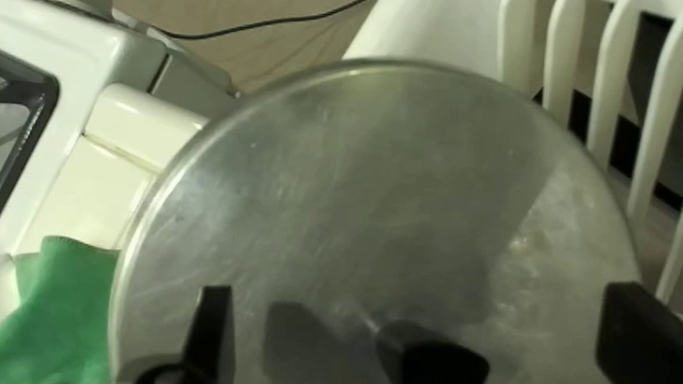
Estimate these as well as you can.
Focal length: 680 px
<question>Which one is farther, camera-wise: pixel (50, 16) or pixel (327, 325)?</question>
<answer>Pixel (50, 16)</answer>
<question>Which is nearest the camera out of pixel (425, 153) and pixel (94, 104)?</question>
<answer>Pixel (425, 153)</answer>
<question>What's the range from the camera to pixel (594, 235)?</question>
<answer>20.3 cm</answer>
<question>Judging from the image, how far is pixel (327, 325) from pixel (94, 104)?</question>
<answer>33.1 cm</answer>
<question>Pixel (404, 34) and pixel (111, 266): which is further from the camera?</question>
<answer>Pixel (111, 266)</answer>
